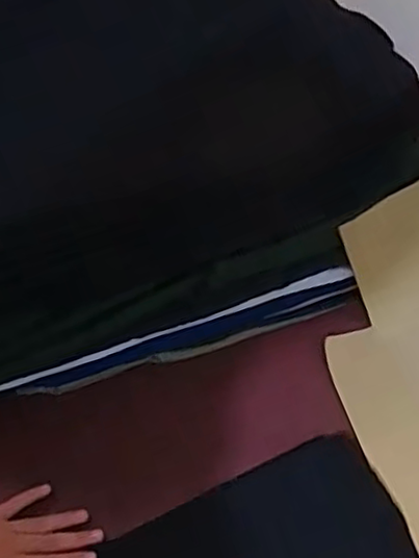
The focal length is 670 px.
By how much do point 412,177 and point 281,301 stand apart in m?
0.185

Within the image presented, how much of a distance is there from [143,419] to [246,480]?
0.117 meters

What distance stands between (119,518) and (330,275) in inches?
12.72

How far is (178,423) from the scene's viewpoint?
70.3cm

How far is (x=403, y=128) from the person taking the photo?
609 mm

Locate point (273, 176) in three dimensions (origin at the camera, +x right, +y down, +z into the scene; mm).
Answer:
(55, -90, 584)

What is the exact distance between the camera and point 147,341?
68.6 centimetres

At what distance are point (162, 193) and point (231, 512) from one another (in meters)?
0.324

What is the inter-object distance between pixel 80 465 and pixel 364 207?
376 millimetres

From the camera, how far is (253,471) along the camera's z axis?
69.3cm

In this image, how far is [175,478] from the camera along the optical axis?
0.683 metres

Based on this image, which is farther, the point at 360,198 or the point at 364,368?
the point at 364,368

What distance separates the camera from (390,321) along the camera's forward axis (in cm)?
74.9

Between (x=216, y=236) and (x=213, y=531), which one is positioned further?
(x=213, y=531)

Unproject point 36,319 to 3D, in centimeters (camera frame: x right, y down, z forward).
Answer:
(-15.1, 3.4, 58.2)

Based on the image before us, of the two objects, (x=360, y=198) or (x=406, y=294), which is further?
(x=406, y=294)

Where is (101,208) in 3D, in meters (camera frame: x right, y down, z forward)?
(-0.090, -0.059, 0.548)

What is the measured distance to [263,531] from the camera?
0.680 metres

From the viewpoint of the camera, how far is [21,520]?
639 mm

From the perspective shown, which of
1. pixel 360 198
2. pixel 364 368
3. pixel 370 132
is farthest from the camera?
pixel 364 368

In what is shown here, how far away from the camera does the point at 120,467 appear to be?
26.79 inches

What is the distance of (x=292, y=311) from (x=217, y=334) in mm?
89

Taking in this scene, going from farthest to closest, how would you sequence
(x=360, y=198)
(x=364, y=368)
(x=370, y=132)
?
1. (x=364, y=368)
2. (x=360, y=198)
3. (x=370, y=132)
